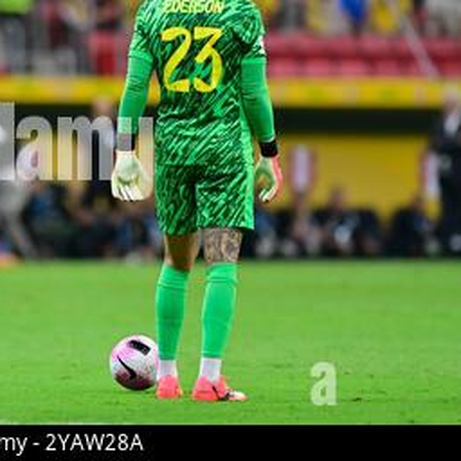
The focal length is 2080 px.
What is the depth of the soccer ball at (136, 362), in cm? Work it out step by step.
Edge pixels: (133, 334), (133, 391)
Physical span ≈ 28.2 cm
Apparent span = 391 − 334 = 57 px
Distance = focal length × physical span / apparent span = 2080 × 28.2 / 57 = 1029.1 cm
